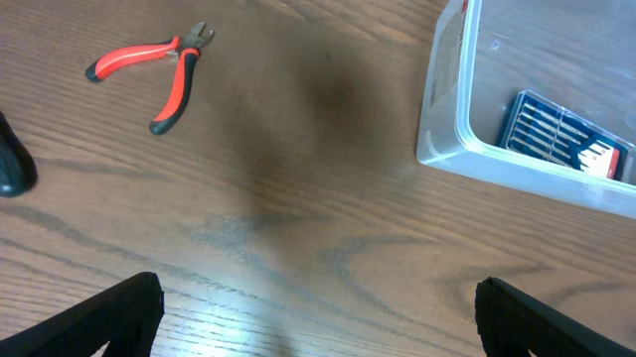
Shift the hand to face the red pliers at column 131, row 55: how much over and up or down, in mm?
Answer:
162 millimeters left, 47 millimeters up
What offset, measured in the gripper's frame, separates the fingertips from the container at column 549, row 48, in mm?
Answer:
248 millimeters right, 48 millimeters up, 304 millimeters forward
Looking down the gripper's axis, how far ahead of the tips is the red pliers at column 131, row 55, in mm?
Answer:
about 222 millimeters
